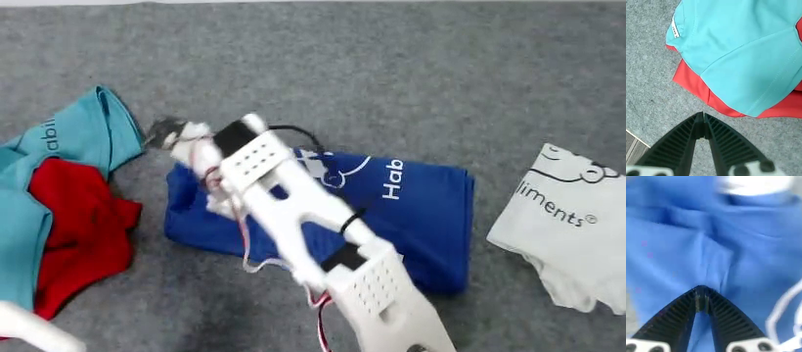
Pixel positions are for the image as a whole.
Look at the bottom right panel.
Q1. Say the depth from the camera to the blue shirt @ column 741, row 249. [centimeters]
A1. I'd estimate 12 cm.

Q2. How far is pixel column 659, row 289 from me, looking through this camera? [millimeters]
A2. I'd say 130 mm.

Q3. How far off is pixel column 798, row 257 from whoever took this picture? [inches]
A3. Looks like 5 in.

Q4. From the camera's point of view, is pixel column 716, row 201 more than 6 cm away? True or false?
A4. True.

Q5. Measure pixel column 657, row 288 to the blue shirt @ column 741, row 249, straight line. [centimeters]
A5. 7 cm

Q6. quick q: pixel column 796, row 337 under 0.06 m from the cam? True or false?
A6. False.

